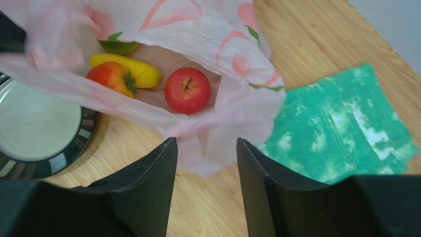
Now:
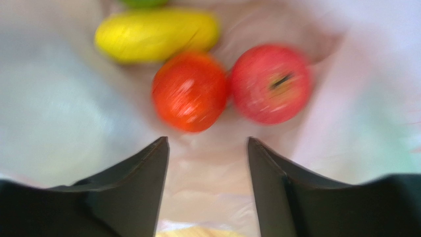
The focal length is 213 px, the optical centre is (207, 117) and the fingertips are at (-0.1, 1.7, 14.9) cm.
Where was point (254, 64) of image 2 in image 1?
[172, 76]
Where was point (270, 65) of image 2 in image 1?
[181, 76]
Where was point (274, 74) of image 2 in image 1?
[184, 80]
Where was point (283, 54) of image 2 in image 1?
[190, 70]
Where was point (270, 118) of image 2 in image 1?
[183, 105]
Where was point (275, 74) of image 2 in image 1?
[184, 80]
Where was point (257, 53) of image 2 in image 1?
[174, 72]
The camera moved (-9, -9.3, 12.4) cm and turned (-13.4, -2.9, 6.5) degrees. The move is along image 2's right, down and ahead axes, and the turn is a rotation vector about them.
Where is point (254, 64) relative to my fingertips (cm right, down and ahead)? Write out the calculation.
Same point in image 1: (172, 76)
Lens distortion: small
Corrected for the turn = (172, 76) rotated by (13.4, 2.9, -6.5) degrees = (173, 26)
Disparity in x = 173 - 254 = -81 px
Pixels from centre = 173 - 207 = -34 px
Depth = (focal length * move right - pixels from centre * move ahead) / disparity = (213 * (-9) - (-34) * 12.4) / (-81) = (-1917 - (-421.6)) / (-81) = -1495.4 / (-81) = 18.5 cm
Right of the camera = (x - centre x) * depth / focal length = (254 - 207) * 18.5 / 213 = 4.1 cm
Down from the camera = (y - centre y) * depth / focal length = (64 - 117) * 18.5 / 213 = -4.6 cm
From the fingertips = (right, down, depth) - fingertips = (4.1, -4.6, 18.5) - (-0.1, 1.7, 14.9) = (4.2, -6.3, 3.6) cm
Would the fingertips close on that exact spot? no
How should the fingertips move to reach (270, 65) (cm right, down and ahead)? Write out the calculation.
Same point in image 1: (181, 76)
Lens distortion: small
Corrected for the turn = (181, 76) rotated by (13.4, 2.9, -6.5) degrees = (183, 24)
Disparity in x = 183 - 270 = -87 px
Pixels from centre = 183 - 207 = -24 px
Depth = (focal length * move right - pixels from centre * move ahead) / disparity = (213 * (-9) - (-24) * 12.4) / (-87) = (-1917 - (-297.6)) / (-87) = -1619.4 / (-87) = 18.6 cm
Right of the camera = (x - centre x) * depth / focal length = (270 - 207) * 18.6 / 213 = 5.5 cm
Down from the camera = (y - centre y) * depth / focal length = (65 - 117) * 18.6 / 213 = -4.5 cm
From the fingertips = (right, down, depth) - fingertips = (5.5, -4.5, 18.6) - (-0.1, 1.7, 14.9) = (5.6, -6.2, 3.7) cm
Would the fingertips close on that exact spot? no
